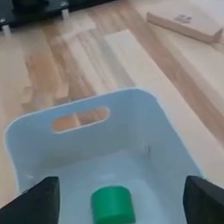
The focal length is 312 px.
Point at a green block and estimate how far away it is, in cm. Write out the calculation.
Pixel: (112, 206)
Edges: (92, 209), (132, 203)
Span in the image = sqrt((132 - 92)**2 + (209 - 203)**2) = 40 px
Real span ~ 3.6 cm
Depth = focal length * real span / span in the image = 312 * 3.6 / 40 = 28.1 cm
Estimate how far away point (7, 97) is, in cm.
42.5
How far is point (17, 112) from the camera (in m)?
0.404
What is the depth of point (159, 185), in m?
0.302
